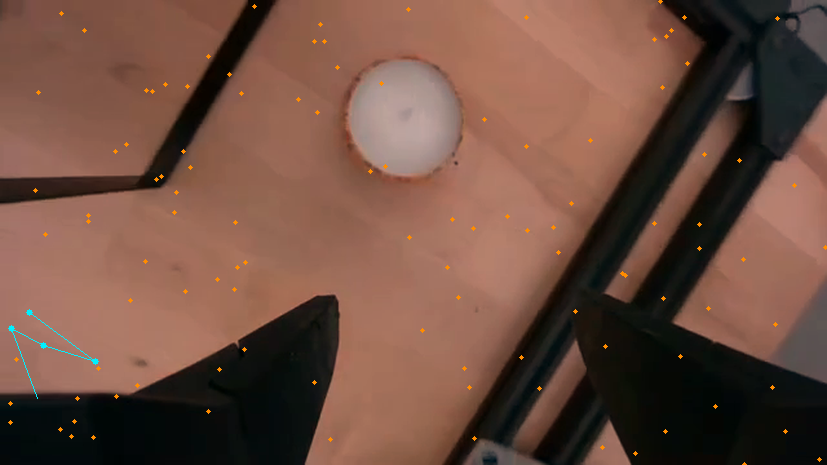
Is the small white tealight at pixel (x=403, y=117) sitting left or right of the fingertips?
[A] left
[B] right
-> A
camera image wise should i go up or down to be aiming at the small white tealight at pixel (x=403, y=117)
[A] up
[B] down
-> A
